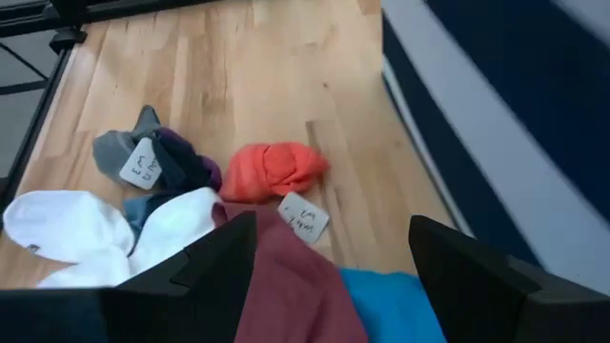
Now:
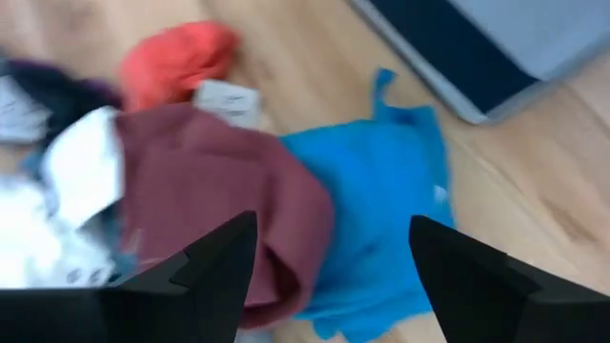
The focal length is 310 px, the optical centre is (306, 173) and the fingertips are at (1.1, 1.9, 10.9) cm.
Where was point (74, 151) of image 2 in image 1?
[173, 214]
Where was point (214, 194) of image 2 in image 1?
[274, 305]
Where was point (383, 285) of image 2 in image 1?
out of view
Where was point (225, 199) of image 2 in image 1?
[281, 314]
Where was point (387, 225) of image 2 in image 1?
out of view
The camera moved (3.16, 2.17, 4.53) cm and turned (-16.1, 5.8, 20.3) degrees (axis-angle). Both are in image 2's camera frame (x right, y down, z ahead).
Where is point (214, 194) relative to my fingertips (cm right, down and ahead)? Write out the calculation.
In image 1: (274, 305)
Lens distortion: small
With the camera's turn undone = (274, 305) rotated by (16.1, -5.8, -20.3) degrees = (276, 221)
Disparity in x = 276 − 214 = 62 px
Pixels from centre = 276 − 306 = -30 px
Depth = (focal length × move right − pixels from centre × move ahead) / disparity = (310 × 3.16 − (-30) × 4.53) / 62 = (979.6 − (-135.9)) / 62 = 1115.5 / 62 = 18.0 cm
Right of the camera = (x − centre x) × depth / focal length = (214 − 306) × 18.0 / 310 = -5.3 cm
Down from the camera = (y − centre y) × depth / focal length = (194 − 173) × 18.0 / 310 = 1.2 cm
From the fingertips = (right, down, depth) − fingertips = (-5.3, 1.2, 18.0) − (1.1, 1.9, 10.9) = (-6.4, -0.7, 7.1) cm
Between the fingers? no
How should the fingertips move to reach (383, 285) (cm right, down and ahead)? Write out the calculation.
In image 1: out of view, so can't triangulate
Estimated depth ≈ 17.9 cm
Right of the camera = (x − centre x) × depth / focal length = (383 − 306) × 17.9 / 310 = 4.4 cm
Down from the camera = (y − centre y) × depth / focal length = (285 − 173) × 17.9 / 310 = 6.5 cm
From the fingertips = (right, down, depth) − fingertips = (4.4, 6.5, 17.9) − (1.1, 1.9, 10.9) = (3.3, 4.6, 7.0) cm
Between the fingers? no
